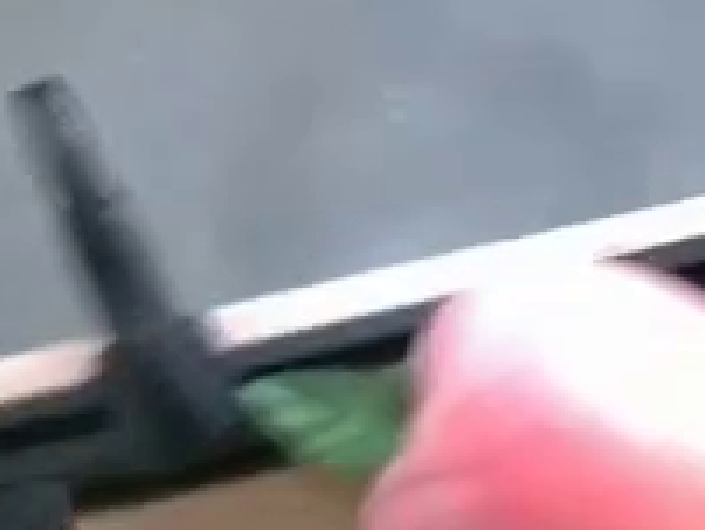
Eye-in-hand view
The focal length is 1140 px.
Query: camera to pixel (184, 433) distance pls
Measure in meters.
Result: 0.21 meters
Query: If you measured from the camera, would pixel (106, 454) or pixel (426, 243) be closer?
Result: pixel (106, 454)
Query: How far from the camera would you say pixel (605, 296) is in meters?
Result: 0.18 meters
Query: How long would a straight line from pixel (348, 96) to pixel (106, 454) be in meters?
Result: 1.27 meters
